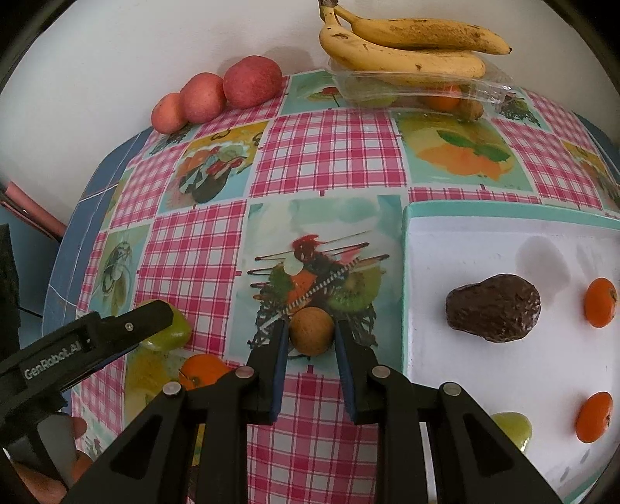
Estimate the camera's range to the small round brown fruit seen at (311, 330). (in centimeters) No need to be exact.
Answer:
12
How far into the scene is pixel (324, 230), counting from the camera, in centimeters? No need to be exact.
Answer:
16
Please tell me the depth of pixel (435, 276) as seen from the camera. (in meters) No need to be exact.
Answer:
0.13
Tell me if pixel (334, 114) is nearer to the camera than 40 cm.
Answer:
yes
